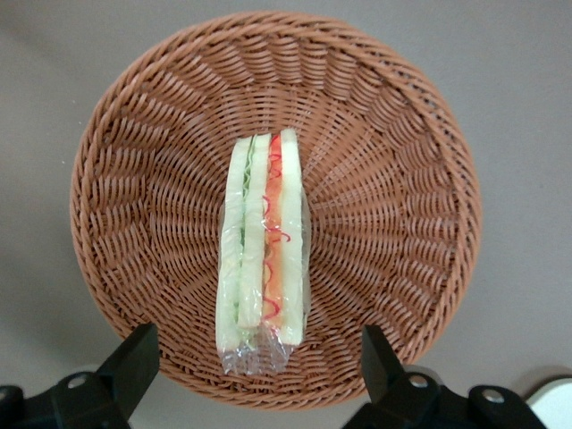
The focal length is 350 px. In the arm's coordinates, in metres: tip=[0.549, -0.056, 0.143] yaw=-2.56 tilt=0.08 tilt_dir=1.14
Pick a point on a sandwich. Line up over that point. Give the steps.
Sandwich: at (261, 242)
Going straight down, the gripper lands at: (268, 308)
Error right in the picture: about -0.007 m
Error up in the picture: about 0.030 m
Picture right, in the arm's axes = (cos(yaw), sin(yaw)) = (cos(-2.56), sin(-2.56)) = (-0.836, -0.549)
Picture up, in the arm's axes = (-sin(yaw), cos(yaw)) = (0.549, -0.836)
Move = error right * picture right + error up * picture up = -0.007 * (-0.836, -0.549) + 0.030 * (0.549, -0.836) = (0.022, -0.021) m
Goal = tip + move = (0.549, -0.056) + (0.022, -0.021) = (0.571, -0.077) m
Length of the move = sqrt(0.022^2 + (-0.021)^2) = 0.030 m
Lined up before the move (within 0.02 m)? 0.030 >= 0.02, so no
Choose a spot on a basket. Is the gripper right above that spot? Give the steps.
Basket: at (384, 179)
Going straight down, the gripper lands at: (268, 308)
Error right in the picture: about 0.080 m
Error up in the picture: about 0.059 m
Picture right, in the arm's axes = (cos(yaw), sin(yaw)) = (cos(-2.56), sin(-2.56)) = (-0.836, -0.549)
Picture up, in the arm's axes = (-sin(yaw), cos(yaw)) = (0.549, -0.836)
Move = error right * picture right + error up * picture up = 0.080 * (-0.836, -0.549) + 0.059 * (0.549, -0.836) = (-0.034, -0.093) m
Goal = tip + move = (0.549, -0.056) + (-0.034, -0.093) = (0.515, -0.149) m
Length of the move = sqrt((-0.034)^2 + (-0.093)^2) = 0.099 m
Lined up (within 0.02 m)? 0.099 >= 0.02, so no
